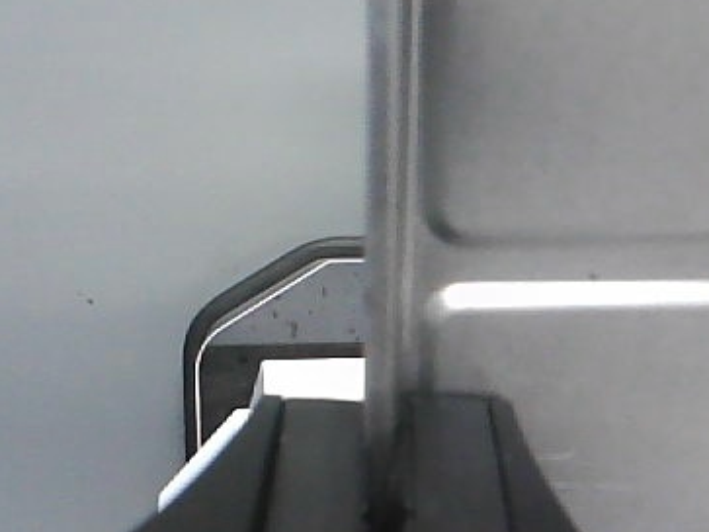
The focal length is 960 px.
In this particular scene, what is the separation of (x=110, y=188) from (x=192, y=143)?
0.09 meters

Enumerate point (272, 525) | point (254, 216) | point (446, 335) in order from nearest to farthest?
point (272, 525) → point (446, 335) → point (254, 216)

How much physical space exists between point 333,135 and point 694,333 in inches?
33.20

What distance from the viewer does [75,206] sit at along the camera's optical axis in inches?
36.51

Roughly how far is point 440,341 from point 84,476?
99.3cm

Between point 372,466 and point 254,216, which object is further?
point 254,216

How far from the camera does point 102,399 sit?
1.02 meters

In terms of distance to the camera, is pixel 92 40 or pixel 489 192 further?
pixel 92 40

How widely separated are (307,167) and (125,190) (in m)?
0.18

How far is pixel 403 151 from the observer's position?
116 mm

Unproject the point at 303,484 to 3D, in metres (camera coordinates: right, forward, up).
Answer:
(-0.005, 0.105, -0.024)

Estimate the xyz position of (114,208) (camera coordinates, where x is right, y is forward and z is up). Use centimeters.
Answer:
(-23.3, 93.9, 5.6)

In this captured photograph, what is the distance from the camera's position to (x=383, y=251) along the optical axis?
4.71 inches

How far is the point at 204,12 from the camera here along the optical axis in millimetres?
854

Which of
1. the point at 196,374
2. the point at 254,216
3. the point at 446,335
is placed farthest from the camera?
the point at 254,216

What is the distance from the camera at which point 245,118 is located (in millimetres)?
933

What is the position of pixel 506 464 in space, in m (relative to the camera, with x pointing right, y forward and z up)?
(0.017, 0.106, -0.022)

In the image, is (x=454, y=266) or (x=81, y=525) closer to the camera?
(x=454, y=266)

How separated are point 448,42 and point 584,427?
2.04 inches

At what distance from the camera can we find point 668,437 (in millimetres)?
125

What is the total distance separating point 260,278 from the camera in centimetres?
80.4

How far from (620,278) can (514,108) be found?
0.03m

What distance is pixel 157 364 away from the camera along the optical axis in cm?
102.2
